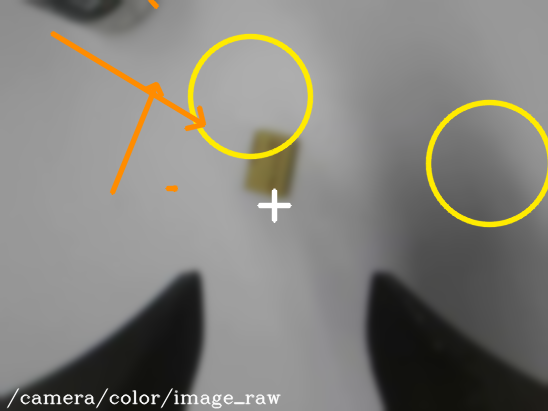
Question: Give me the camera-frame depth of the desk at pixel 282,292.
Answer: 23.0 cm

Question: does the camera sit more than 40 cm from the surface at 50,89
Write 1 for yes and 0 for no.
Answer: 0

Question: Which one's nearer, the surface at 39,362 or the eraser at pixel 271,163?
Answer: The eraser at pixel 271,163

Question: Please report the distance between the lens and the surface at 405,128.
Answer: 20.7 cm

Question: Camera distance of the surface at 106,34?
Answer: 23.6 cm

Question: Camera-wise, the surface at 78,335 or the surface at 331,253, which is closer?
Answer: The surface at 331,253

